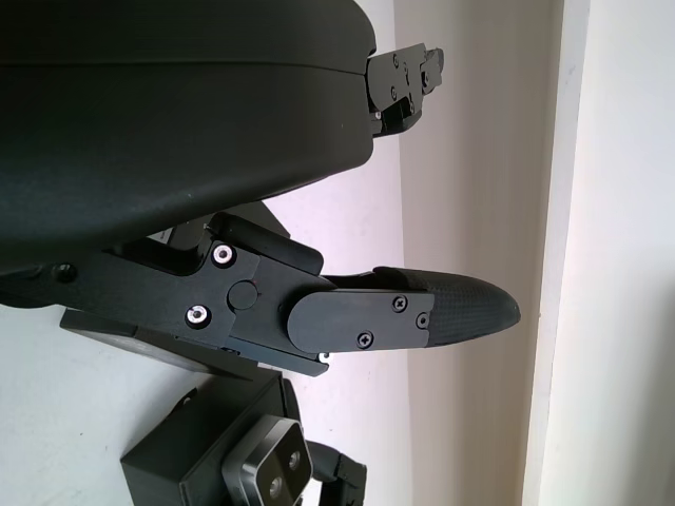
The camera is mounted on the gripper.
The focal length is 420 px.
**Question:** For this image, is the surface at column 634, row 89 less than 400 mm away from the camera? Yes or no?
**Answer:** Yes.

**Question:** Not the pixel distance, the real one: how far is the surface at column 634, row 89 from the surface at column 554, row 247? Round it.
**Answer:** Straight line: 13 cm.

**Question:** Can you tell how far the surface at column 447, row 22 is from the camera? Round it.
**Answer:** Approximately 32 cm.

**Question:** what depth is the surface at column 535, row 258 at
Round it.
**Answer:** That's 35 cm.

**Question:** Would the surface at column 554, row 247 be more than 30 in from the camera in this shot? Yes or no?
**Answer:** No.

